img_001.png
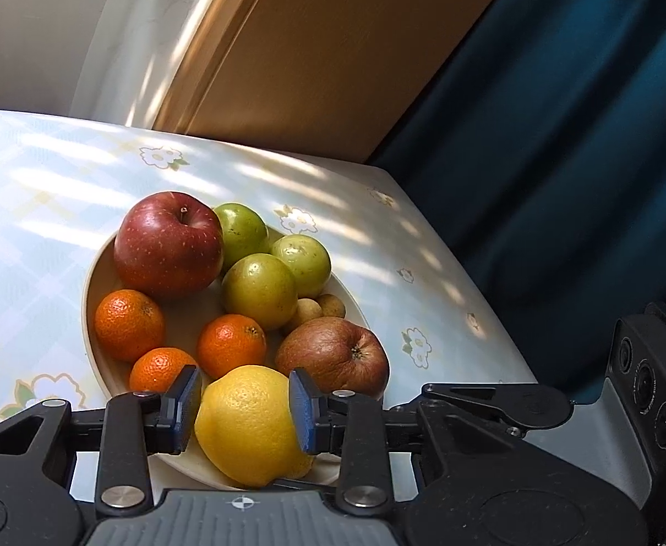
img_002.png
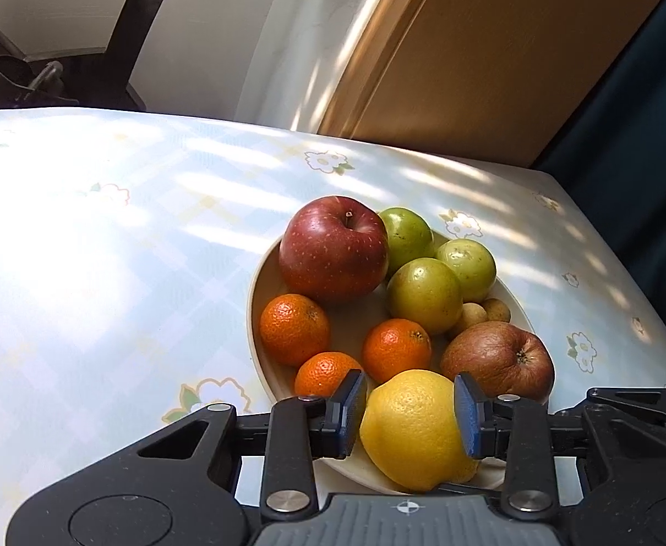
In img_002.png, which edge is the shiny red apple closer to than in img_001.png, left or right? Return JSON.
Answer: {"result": "right"}
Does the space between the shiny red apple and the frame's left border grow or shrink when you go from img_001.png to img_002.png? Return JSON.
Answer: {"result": "grow"}
